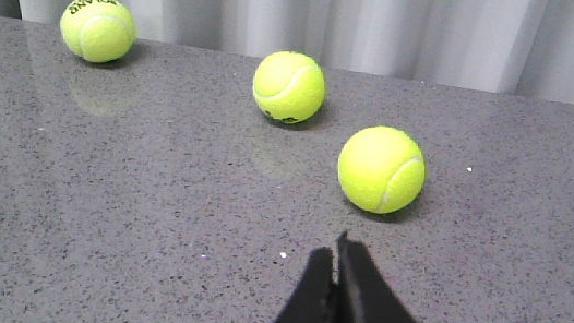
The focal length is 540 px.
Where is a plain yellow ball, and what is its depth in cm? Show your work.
Location: (380, 160)
Endpoints: (338, 169), (425, 169)
Span in the image = 425 - 338 = 87 px
Physical span ≈ 6.5 cm
Distance = focal length * physical span / span in the image = 540 * 6.5 / 87 = 40.3 cm
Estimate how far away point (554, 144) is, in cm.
55.3
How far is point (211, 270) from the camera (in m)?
0.351
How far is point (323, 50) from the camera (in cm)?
64.2
